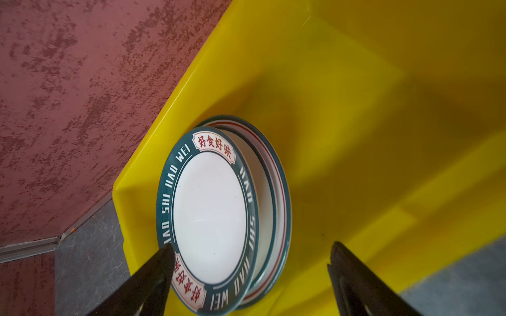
1. Which way must you shift to be aligned with the bin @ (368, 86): left or right?
right
2. In the direction the gripper is pointing, how far off is the bin?
14.0 cm
3. Need the vertical delta between the gripper's pointing axis and the bin in tool coordinates.
up: 6.2 cm
